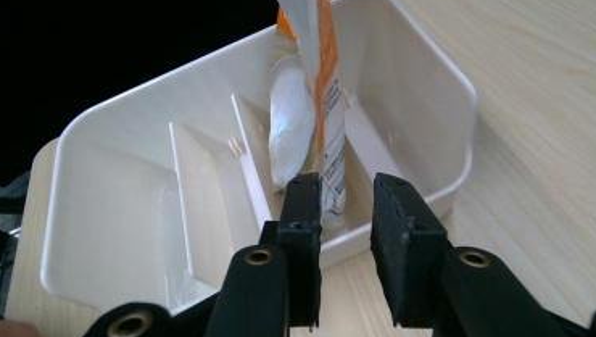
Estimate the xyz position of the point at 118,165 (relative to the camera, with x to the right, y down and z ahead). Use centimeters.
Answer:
(-13.5, -0.2, 26.9)

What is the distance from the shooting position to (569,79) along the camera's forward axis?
25.8cm

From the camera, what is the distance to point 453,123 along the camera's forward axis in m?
0.192

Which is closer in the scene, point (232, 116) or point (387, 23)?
point (387, 23)

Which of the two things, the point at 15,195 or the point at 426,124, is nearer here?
the point at 426,124

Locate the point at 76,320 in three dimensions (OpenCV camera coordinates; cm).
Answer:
(-16.8, 11.5, 26.9)

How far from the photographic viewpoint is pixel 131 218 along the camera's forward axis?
26.4 centimetres

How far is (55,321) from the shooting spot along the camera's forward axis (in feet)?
0.894

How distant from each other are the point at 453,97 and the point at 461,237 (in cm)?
9.2

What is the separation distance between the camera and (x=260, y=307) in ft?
0.186

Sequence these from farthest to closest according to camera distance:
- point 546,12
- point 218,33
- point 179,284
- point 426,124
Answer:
point 218,33 → point 546,12 → point 179,284 → point 426,124

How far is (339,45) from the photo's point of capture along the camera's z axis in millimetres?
262

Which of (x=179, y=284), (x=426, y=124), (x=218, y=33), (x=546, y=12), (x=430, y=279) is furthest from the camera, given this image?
(x=218, y=33)

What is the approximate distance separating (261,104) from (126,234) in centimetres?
13.6

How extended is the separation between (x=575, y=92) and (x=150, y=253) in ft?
1.106

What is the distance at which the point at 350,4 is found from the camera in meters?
0.238

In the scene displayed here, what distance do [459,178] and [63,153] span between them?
24.0cm

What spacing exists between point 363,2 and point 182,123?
15.6 cm

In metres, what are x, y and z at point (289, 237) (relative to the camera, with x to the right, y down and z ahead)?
(-0.002, 0.015, 0.074)

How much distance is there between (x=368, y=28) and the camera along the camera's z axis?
25.1 centimetres

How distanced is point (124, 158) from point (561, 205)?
0.305 meters

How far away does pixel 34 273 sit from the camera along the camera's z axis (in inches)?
12.02

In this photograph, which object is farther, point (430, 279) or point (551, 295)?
point (551, 295)
